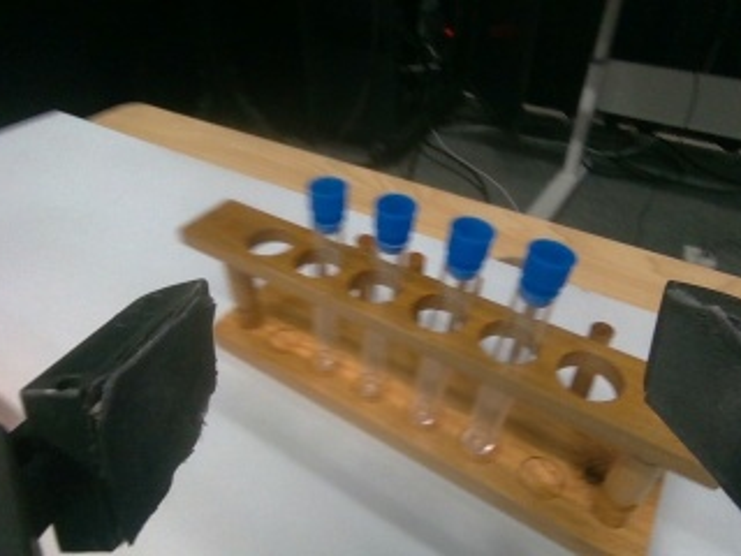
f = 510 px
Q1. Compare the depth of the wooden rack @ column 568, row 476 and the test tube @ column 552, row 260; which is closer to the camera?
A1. The test tube

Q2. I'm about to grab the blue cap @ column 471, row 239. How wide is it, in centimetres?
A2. 1.3cm

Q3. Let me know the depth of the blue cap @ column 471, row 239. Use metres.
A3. 0.173m

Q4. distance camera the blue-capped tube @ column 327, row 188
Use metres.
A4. 0.198m

